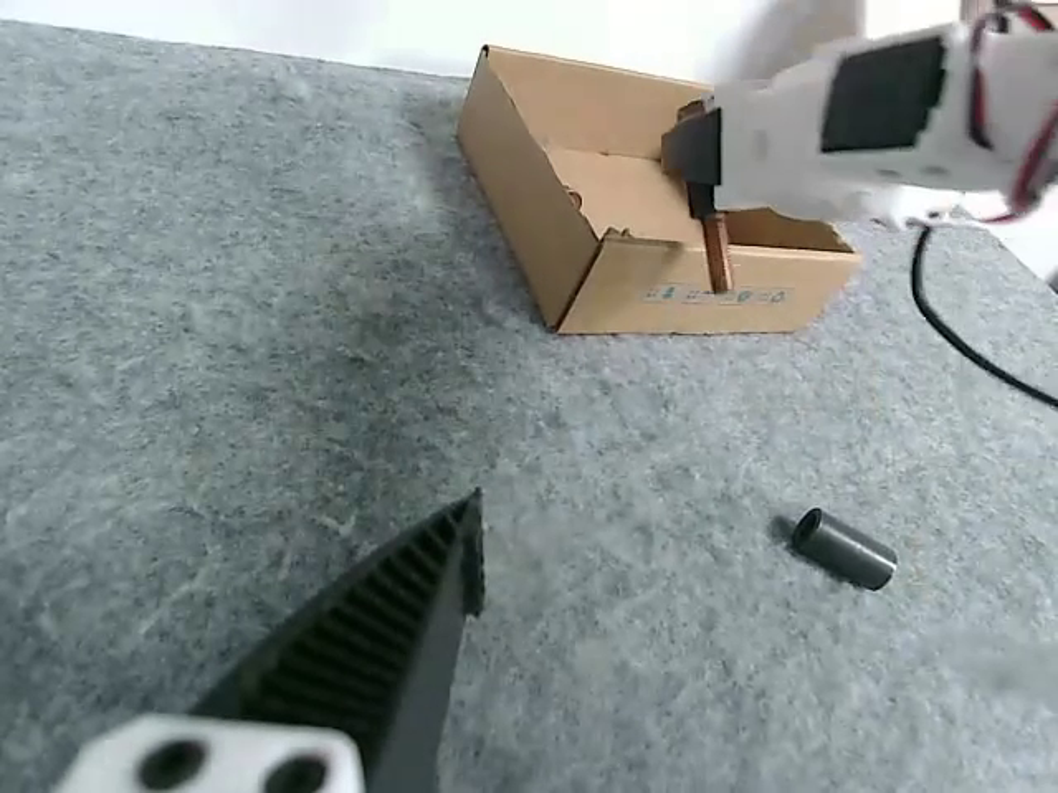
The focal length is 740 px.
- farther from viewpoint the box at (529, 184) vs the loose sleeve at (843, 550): The box.
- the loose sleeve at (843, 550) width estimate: 2cm.
